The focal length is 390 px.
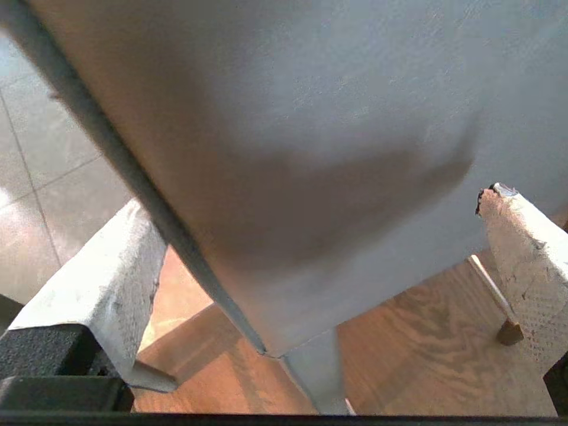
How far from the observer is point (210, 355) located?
29.46 inches

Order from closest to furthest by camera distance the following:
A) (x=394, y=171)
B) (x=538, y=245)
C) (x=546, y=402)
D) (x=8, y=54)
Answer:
(x=538, y=245), (x=394, y=171), (x=546, y=402), (x=8, y=54)

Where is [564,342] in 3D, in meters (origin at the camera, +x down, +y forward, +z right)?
(0.031, 0.089, 0.068)

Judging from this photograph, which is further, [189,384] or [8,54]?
[8,54]

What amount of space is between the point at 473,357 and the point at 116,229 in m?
0.736

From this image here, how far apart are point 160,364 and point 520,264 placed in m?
0.766

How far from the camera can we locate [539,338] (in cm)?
9.8

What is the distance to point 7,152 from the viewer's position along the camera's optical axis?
1.165 m

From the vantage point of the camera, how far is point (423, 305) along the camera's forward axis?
2.454 feet

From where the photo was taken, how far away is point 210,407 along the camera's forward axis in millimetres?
696

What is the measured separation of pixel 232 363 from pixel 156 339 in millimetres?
170

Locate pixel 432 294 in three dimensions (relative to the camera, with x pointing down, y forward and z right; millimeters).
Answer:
(165, 758, 299)

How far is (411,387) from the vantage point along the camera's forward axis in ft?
2.188

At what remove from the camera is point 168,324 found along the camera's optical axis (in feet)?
2.612

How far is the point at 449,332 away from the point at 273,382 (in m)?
0.345

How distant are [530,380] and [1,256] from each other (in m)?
1.172

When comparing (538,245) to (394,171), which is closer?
(538,245)

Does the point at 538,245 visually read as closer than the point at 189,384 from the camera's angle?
Yes

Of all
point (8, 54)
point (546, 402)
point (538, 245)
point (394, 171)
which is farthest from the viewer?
point (8, 54)

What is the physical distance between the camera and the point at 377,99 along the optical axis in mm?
117

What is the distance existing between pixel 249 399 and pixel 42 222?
70.3 cm

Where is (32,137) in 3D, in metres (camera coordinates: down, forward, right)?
(-0.232, 1.192, -0.772)

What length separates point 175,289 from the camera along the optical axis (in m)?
0.841
